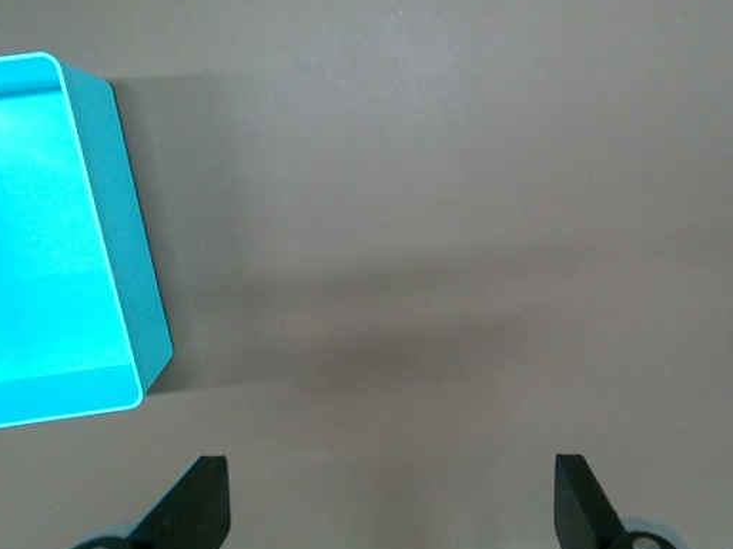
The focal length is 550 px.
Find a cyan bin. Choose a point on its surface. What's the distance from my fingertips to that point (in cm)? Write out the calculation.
Where the fingertips would meet: pixel (394, 466), depth: about 16.4 cm
Cyan bin: pixel (69, 328), depth: about 58.8 cm
Forward = object depth - fingertip depth = 58.8 - 16.4 = 42.4 cm
Right of the fingertips: about -37.6 cm
Down from the fingertips: about 1.5 cm
Distance = sqrt(forward^2 + right^2 + down^2) = sqrt(42.4^2 + (-37.6)^2 + 1.5^2) = 56.7 cm
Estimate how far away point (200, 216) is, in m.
0.571
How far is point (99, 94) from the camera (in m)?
0.502
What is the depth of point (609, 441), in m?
0.663
